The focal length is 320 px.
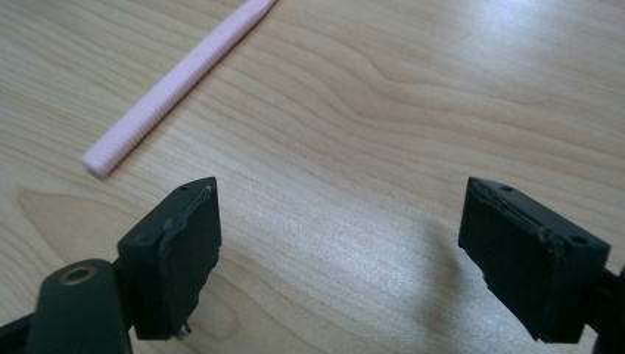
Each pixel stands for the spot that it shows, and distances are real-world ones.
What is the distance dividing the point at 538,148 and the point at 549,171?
0.011 m

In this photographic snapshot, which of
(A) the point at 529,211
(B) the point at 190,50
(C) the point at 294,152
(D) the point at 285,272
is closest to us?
(A) the point at 529,211

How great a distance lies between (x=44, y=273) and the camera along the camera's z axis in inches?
4.38

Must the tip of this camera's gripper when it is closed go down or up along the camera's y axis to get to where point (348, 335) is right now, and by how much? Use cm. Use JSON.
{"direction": "down", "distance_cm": 4.1}

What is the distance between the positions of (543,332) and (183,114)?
142mm

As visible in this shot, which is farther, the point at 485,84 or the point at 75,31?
the point at 75,31

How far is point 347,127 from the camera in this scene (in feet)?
0.444

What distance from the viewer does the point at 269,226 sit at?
0.381ft

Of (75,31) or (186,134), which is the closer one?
(186,134)

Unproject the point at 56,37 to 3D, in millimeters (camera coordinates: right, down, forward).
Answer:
(-135, -74, 169)

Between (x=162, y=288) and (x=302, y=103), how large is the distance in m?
0.099

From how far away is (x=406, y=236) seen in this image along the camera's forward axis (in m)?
0.113

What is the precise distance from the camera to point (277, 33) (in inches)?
6.47

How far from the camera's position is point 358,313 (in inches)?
4.05

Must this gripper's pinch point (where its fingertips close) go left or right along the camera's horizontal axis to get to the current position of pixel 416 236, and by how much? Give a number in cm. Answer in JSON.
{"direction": "right", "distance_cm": 2.8}

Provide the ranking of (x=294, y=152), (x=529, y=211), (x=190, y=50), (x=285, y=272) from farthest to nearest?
(x=190, y=50) > (x=294, y=152) > (x=285, y=272) > (x=529, y=211)

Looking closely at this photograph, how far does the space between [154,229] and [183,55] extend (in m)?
0.121

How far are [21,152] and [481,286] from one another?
0.188 metres

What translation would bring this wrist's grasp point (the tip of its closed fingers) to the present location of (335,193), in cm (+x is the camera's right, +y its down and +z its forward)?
(0.0, -0.2, 0.9)

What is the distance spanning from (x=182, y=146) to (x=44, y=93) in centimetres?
7.9

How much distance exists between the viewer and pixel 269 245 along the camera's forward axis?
0.113m

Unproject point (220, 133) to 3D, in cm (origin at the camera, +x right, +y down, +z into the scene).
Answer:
(-3.9, -1.9, 13.6)

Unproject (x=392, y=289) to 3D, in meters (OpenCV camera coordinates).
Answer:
(0.027, 0.037, 0.106)

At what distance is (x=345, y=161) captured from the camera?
128 millimetres

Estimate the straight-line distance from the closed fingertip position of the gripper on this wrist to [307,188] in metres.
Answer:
0.015

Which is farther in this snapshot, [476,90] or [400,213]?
[476,90]

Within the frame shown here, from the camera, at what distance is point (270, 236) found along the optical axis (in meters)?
0.114
